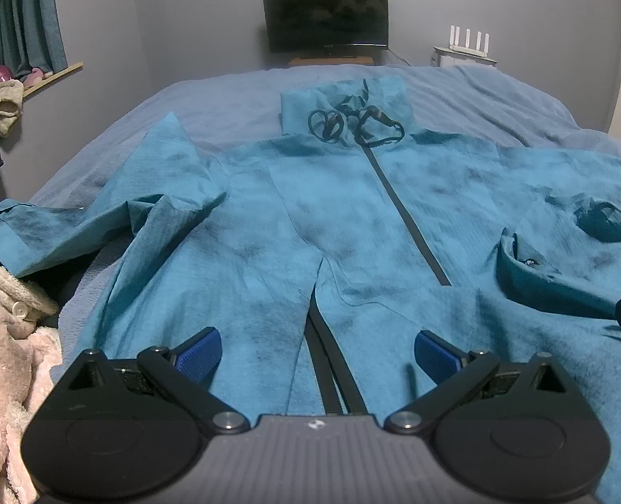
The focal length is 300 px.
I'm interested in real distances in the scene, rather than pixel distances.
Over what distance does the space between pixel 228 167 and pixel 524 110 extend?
0.842 meters

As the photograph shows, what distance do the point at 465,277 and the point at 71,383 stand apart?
14.47 inches

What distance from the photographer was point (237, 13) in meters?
1.586

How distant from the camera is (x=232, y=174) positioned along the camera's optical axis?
437mm

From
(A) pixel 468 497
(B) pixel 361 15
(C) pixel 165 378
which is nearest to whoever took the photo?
(A) pixel 468 497

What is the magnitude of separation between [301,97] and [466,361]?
635 millimetres

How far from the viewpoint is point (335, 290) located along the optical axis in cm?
28.3

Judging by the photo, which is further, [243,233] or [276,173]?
[276,173]

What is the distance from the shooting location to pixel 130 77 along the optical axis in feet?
5.635

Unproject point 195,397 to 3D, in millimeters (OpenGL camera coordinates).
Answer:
(-30, -38, -68)

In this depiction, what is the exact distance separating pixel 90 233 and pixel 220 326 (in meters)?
0.173

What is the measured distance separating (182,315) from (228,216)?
0.173m

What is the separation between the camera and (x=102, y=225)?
0.745 feet

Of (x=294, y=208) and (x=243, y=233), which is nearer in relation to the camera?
(x=243, y=233)

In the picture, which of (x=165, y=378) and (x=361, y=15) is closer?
(x=165, y=378)

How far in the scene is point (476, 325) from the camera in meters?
0.205

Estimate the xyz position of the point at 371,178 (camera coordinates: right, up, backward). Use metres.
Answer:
(0.101, 0.123, -0.483)

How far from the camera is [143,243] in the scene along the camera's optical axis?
200 mm

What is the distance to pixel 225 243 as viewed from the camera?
0.920 ft

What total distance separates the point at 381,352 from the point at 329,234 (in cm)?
21.1

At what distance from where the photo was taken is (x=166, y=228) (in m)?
0.229

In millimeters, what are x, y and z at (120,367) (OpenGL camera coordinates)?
(-65, -38, -82)

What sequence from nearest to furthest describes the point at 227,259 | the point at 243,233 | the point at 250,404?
the point at 250,404
the point at 227,259
the point at 243,233
